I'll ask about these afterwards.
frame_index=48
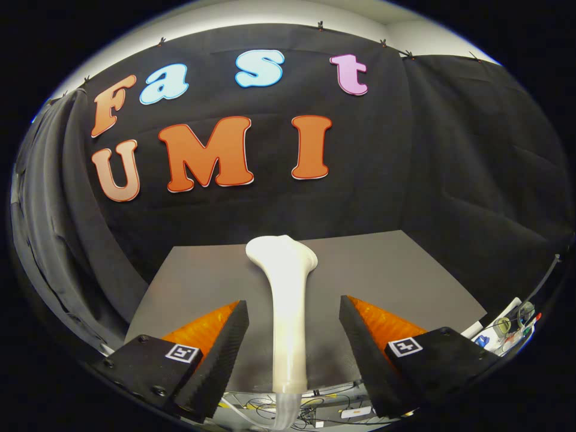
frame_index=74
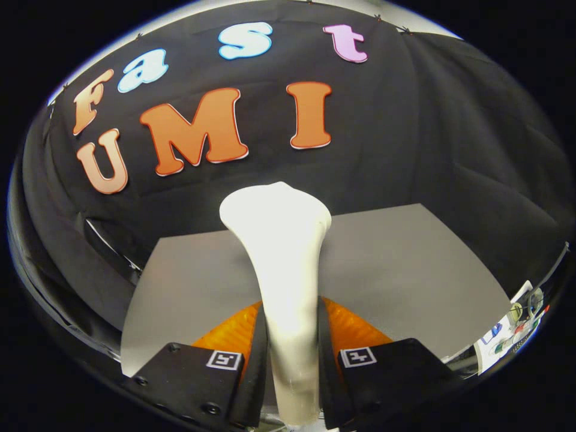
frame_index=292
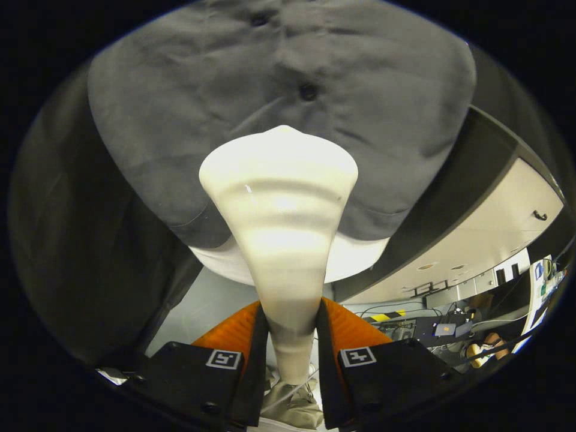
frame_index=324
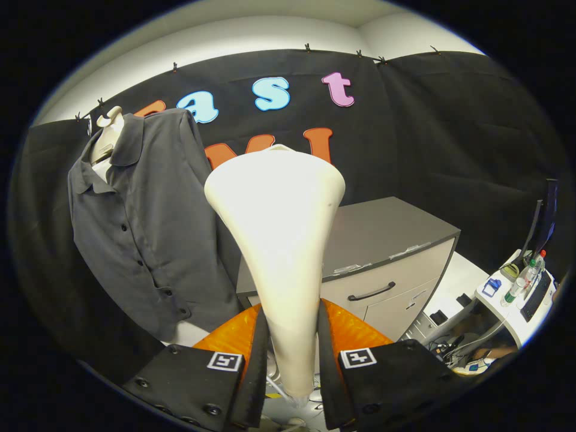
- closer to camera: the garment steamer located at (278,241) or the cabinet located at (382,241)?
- The garment steamer
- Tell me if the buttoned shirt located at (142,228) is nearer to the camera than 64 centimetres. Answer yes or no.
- Yes
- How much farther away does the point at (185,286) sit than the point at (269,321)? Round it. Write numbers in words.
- Twenty-nine centimetres
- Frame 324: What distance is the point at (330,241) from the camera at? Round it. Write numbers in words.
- Forty-six centimetres
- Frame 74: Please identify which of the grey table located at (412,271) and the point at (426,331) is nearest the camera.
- The point at (426,331)
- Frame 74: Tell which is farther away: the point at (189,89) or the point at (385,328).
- The point at (189,89)
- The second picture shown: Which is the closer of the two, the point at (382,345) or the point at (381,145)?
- The point at (382,345)
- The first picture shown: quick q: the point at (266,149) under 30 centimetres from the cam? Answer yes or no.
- No
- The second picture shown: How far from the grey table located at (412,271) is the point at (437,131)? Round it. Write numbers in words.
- Ninety-four centimetres
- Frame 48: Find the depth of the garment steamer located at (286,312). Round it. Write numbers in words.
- Twenty centimetres
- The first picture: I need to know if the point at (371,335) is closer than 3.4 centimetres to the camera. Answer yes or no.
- No
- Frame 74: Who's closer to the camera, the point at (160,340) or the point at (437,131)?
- The point at (160,340)
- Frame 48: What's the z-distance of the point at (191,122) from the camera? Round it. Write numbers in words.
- Sixty-seven centimetres
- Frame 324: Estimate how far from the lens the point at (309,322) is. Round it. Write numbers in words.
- Eleven centimetres
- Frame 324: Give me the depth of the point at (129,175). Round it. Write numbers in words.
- Thirty-two centimetres
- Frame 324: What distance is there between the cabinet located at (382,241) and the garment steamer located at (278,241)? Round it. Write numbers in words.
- Thirty-nine centimetres
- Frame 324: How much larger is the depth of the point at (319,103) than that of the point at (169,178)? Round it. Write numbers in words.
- Sixty-four centimetres
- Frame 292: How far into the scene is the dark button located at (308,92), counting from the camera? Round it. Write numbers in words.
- Fourteen centimetres
